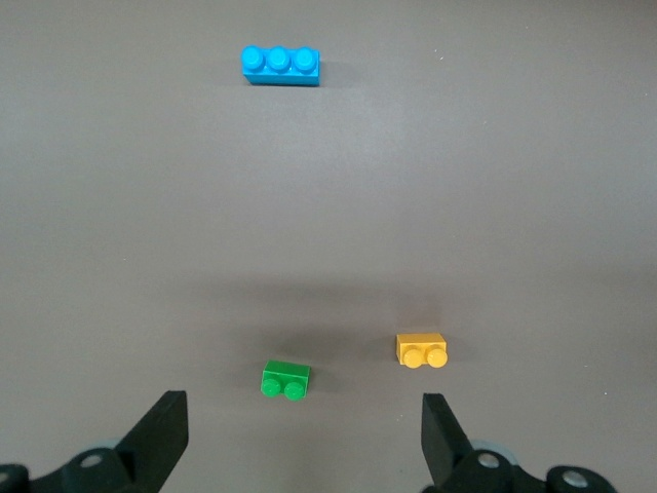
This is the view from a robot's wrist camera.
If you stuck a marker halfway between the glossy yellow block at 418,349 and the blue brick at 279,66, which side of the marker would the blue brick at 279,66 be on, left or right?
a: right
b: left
b
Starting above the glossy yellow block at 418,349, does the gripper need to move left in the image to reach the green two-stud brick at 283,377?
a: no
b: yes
b
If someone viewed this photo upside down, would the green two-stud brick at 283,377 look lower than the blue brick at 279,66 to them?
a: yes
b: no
b
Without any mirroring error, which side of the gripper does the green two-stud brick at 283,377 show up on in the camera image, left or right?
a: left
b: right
a
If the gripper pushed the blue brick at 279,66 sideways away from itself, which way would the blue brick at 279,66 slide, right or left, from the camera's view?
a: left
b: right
a
